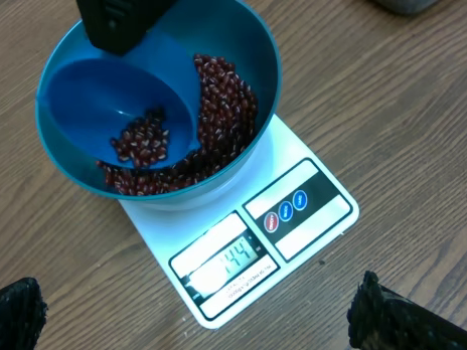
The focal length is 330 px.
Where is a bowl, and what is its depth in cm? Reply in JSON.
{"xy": [218, 28], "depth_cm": 25.6}
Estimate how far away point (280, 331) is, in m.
0.245
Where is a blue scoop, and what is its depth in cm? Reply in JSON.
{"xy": [112, 83], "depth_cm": 18.4}
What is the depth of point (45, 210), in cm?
31.2
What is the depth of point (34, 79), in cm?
37.2
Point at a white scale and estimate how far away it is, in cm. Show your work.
Position in the image: (229, 239)
Edges: (163, 268), (321, 163)
Size in pixels = sqrt((321 - 163)^2 + (268 - 163)^2) = 190 px
True size: about 15.2 cm
Distance from the camera = focal length * true size / size in pixels = 330 * 15.2 / 190 = 26.4 cm
